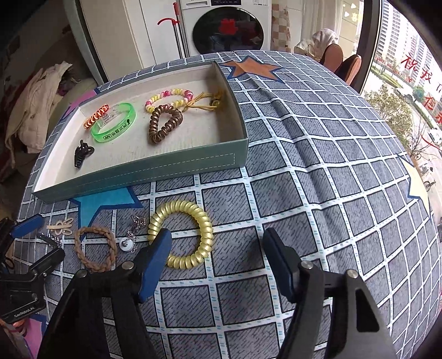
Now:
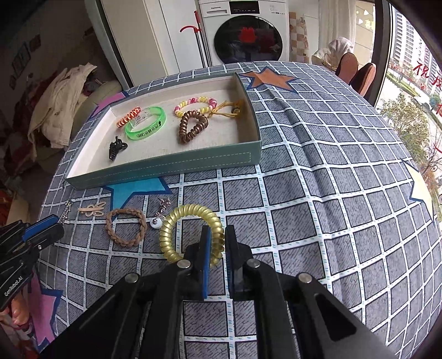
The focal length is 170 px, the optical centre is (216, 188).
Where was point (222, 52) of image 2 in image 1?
[200, 45]
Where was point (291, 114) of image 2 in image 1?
[279, 105]
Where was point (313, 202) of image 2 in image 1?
[312, 211]
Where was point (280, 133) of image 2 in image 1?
[268, 127]
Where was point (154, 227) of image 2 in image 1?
[125, 250]
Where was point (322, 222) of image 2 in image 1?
[323, 235]
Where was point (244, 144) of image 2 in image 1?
[227, 143]
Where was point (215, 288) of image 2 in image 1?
[203, 320]
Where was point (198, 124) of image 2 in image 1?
[170, 120]
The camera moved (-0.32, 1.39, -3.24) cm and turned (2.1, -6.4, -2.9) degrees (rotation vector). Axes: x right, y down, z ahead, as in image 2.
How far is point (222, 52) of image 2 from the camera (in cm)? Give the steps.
In image 1: (200, 45)
Lens distortion: too large to triangulate
Depth: about 93.2 cm
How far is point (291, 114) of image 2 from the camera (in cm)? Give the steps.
In image 1: (279, 105)
Lens distortion: too large to triangulate
Depth: about 22.1 cm
